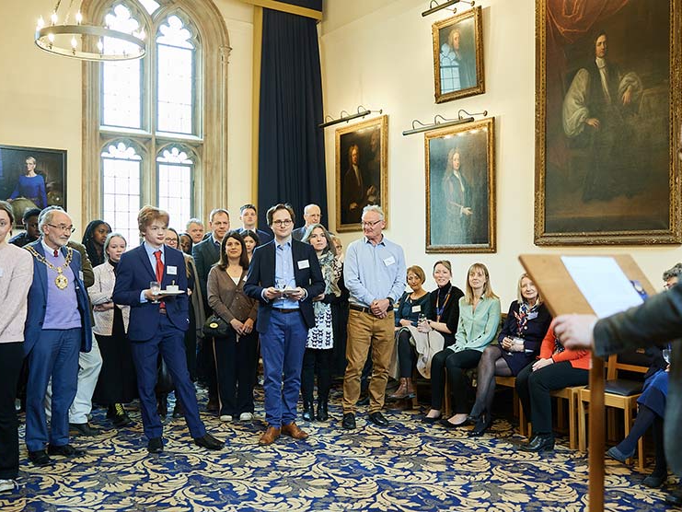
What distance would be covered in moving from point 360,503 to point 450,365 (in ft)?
7.64

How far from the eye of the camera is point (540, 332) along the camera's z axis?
593cm

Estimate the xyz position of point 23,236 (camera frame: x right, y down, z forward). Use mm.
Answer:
(-2798, -175, 6525)

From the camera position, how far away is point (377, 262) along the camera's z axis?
6.20 m

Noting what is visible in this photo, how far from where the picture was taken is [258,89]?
1153 centimetres

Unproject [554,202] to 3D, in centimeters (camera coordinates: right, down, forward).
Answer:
(233, -59, 768)

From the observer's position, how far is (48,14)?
10.2 meters

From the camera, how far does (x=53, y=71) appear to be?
33.4 feet

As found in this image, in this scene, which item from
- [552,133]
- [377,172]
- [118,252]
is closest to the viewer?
[118,252]

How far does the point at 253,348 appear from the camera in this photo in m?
6.61

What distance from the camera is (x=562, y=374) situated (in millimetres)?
5466

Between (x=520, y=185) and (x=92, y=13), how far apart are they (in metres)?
6.65

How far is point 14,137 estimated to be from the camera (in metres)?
9.91

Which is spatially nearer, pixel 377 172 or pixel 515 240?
pixel 515 240

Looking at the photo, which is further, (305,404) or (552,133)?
(552,133)

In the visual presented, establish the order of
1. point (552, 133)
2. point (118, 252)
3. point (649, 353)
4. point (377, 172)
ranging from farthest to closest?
point (377, 172), point (552, 133), point (118, 252), point (649, 353)

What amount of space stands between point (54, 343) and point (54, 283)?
422 millimetres

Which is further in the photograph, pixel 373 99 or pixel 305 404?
pixel 373 99

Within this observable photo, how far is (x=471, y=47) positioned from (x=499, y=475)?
5668mm

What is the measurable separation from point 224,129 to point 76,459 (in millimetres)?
7100

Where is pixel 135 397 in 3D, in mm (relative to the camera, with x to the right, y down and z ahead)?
(-1853, 1280, 6623)

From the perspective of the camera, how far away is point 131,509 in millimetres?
4169

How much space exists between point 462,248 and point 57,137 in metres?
5.83
